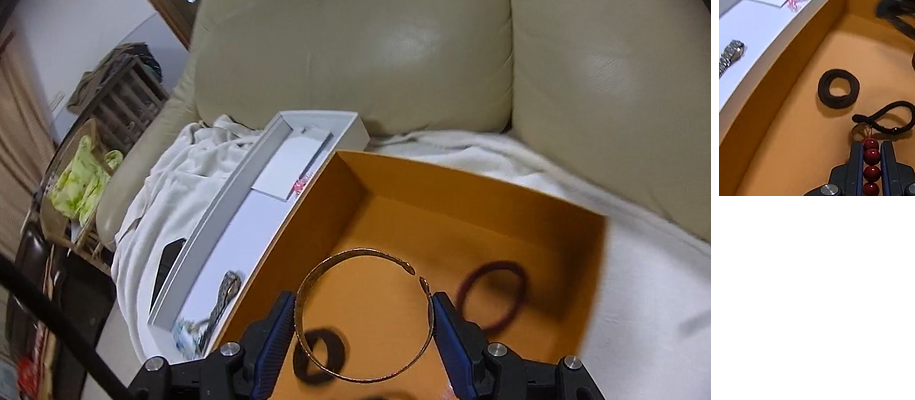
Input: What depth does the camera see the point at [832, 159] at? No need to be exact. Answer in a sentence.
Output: It's roughly 7 inches from the lens.
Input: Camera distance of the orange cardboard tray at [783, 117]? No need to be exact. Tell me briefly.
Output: 8 inches.
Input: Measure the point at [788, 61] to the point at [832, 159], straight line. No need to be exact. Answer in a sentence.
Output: I get 4 inches.
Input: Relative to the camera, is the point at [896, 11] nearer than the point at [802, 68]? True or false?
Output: true
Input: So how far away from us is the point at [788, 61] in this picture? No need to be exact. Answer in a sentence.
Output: The depth is 8 inches.
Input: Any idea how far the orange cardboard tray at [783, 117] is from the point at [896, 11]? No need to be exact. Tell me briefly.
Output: Around 5 inches.
